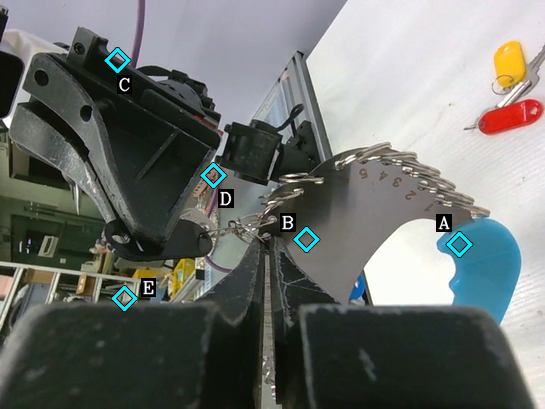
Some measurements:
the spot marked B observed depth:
16.8 centimetres
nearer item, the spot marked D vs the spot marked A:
The spot marked A
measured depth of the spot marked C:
18.5 centimetres
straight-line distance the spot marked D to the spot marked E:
314.7 centimetres
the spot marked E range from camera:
356.1 centimetres
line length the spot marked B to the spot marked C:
14.4 centimetres
